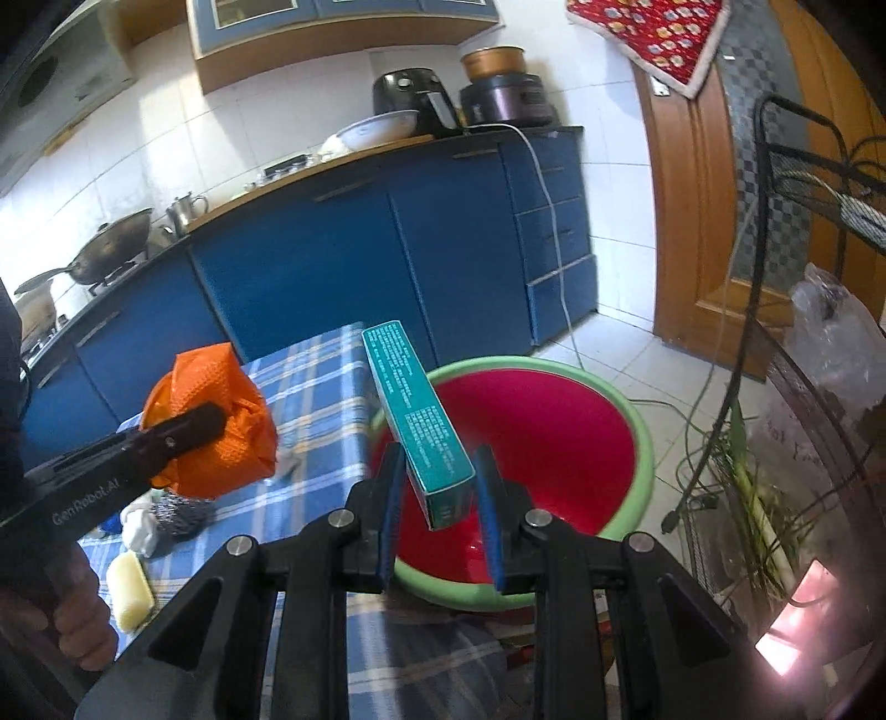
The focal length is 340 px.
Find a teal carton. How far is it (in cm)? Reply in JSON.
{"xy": [418, 421], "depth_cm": 12.4}
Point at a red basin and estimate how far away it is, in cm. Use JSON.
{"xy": [554, 421], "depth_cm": 34.8}
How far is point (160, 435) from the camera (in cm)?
11.2
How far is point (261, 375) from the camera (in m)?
0.42
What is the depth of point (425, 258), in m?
0.84
